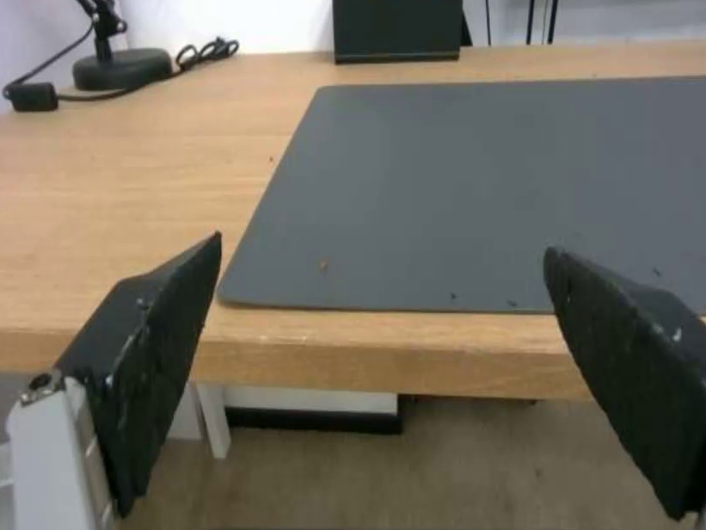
Query: I'd like the distance from the camera to the spot at pixel x=608, y=71. Measure in mm. A rough figure will do.
Result: Close to 525 millimeters.
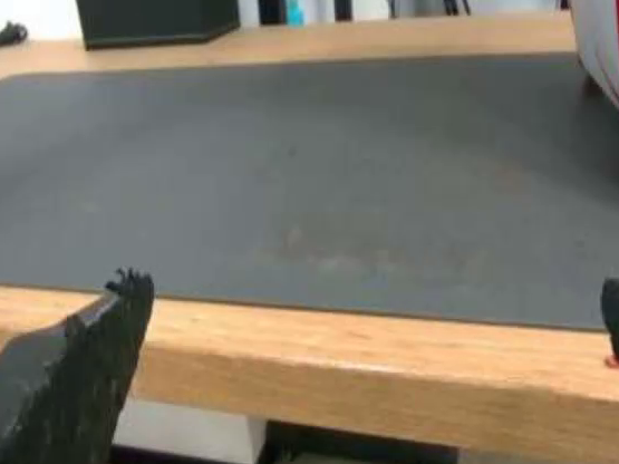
Query: I'd like the distance from the camera to the spot at pixel x=63, y=283. Measure in mm. A rough figure will do.
Result: Close to 287 millimeters.
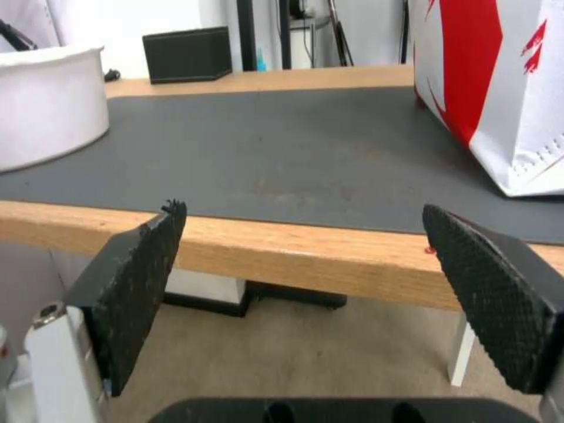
Query: I'd like the distance from the camera to the spot at pixel x=125, y=129. Measure in mm. A rough figure will do.
Result: Close to 484 millimeters.
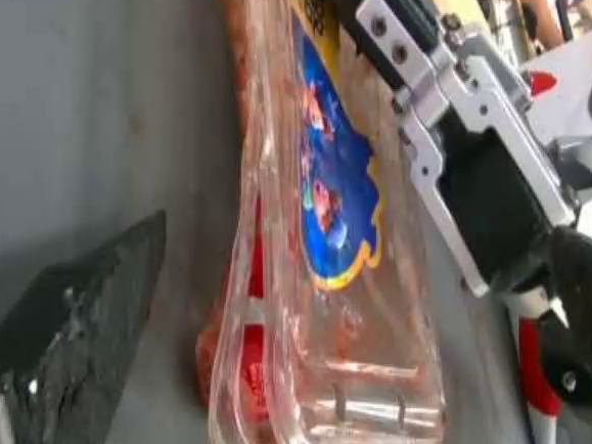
Query: I'd like the distance from the camera to the spot at pixel x=334, y=397. Measure in mm. A rough figure will do.
Result: Close to 134 millimeters.
